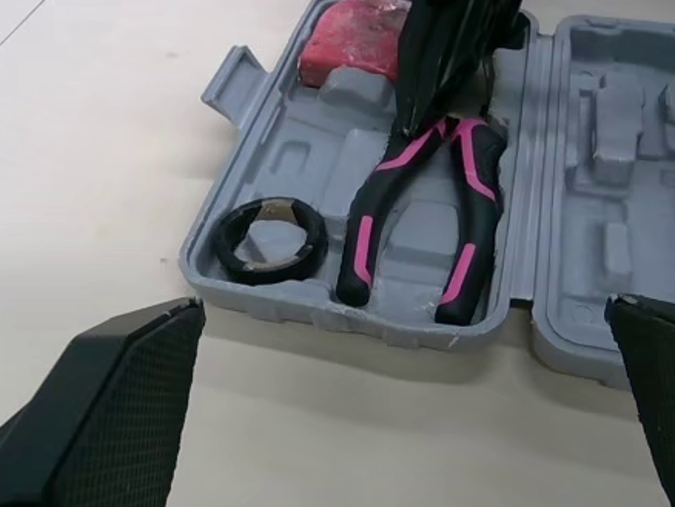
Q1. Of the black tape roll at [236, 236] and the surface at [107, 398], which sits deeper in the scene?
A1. The black tape roll at [236, 236]

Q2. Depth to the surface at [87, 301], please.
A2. 24.6 centimeters

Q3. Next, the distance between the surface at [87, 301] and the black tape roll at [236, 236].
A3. 6.6 centimeters

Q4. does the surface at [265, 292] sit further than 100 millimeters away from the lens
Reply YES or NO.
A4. YES

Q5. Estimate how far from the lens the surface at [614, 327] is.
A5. 9.6 centimeters

